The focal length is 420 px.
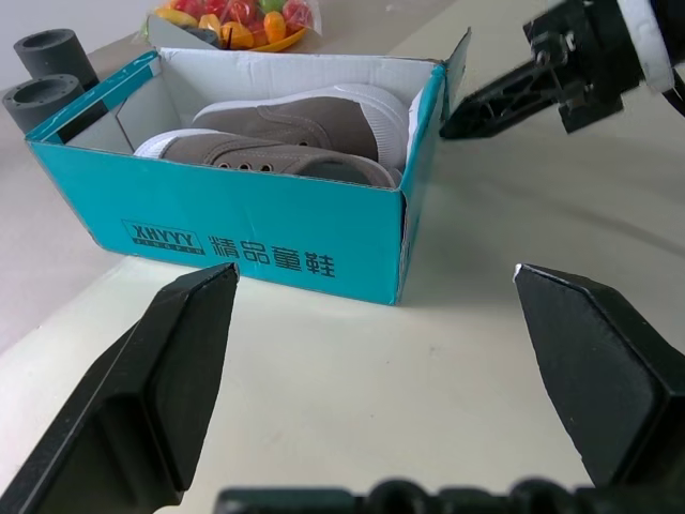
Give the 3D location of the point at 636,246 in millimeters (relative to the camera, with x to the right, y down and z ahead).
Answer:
(163, -6, 229)

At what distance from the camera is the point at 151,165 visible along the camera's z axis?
19.3cm

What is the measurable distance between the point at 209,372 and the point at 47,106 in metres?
0.308

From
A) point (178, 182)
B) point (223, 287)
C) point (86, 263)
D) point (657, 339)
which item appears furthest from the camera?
point (86, 263)

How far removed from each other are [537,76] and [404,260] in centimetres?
10.9

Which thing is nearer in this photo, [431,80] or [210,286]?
[210,286]

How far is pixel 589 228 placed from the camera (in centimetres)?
24.1

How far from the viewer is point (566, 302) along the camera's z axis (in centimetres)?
8.1

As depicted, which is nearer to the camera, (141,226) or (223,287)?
(223,287)

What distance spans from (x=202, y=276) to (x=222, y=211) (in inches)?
4.69

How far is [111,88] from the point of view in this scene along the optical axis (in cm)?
24.8

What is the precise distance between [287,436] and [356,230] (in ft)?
0.296

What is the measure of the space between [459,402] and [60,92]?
336 millimetres

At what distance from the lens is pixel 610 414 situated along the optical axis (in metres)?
0.068

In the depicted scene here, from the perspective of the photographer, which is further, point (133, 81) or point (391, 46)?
point (391, 46)

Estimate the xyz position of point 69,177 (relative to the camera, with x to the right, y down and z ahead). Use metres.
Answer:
(-0.140, -0.041, 0.215)

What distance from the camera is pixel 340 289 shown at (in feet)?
0.714

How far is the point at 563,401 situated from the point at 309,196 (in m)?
0.124

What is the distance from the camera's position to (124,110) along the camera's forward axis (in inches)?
10.08

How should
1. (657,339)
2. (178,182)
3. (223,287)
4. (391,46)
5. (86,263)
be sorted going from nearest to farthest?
(657,339), (223,287), (178,182), (86,263), (391,46)

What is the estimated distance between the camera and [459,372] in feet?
0.613

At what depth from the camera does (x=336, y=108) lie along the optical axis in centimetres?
24.1

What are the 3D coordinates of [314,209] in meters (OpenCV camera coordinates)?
(-0.011, -0.021, 0.182)
